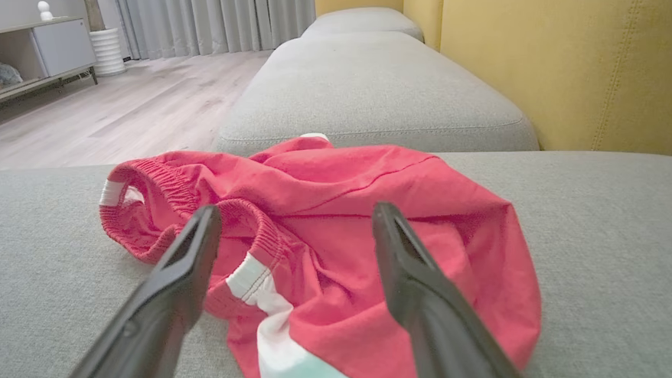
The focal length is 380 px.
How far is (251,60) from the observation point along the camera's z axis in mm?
3167

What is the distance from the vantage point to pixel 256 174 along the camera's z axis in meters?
0.224

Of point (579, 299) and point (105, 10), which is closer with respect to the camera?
point (579, 299)

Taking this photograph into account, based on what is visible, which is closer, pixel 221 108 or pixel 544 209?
pixel 544 209

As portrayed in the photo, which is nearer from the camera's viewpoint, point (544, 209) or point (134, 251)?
point (134, 251)

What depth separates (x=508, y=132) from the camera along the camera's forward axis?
644mm

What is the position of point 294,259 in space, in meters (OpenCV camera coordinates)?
(-0.023, 0.039, 0.209)

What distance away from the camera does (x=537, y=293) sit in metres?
0.191

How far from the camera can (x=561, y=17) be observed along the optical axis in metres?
0.627

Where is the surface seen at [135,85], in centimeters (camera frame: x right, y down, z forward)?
(-148.7, -77.1, 263.3)

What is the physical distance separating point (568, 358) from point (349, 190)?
139mm

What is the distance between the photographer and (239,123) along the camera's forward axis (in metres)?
0.667

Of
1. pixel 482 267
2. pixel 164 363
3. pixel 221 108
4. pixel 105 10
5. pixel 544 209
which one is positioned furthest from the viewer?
pixel 105 10

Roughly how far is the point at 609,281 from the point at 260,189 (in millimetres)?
223

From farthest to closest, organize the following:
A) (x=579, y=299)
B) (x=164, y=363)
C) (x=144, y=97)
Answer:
(x=144, y=97) > (x=579, y=299) > (x=164, y=363)

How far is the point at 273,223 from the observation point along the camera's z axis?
0.214 meters

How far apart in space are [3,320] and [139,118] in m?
1.920

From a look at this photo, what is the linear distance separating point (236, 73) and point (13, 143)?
1509 millimetres

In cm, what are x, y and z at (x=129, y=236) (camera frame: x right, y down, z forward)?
(-15.1, 3.5, 26.1)

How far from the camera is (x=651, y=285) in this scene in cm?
24.8

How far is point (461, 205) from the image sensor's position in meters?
0.203

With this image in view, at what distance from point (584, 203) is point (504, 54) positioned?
24.73 inches

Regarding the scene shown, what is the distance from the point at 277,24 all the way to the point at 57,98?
2003 mm
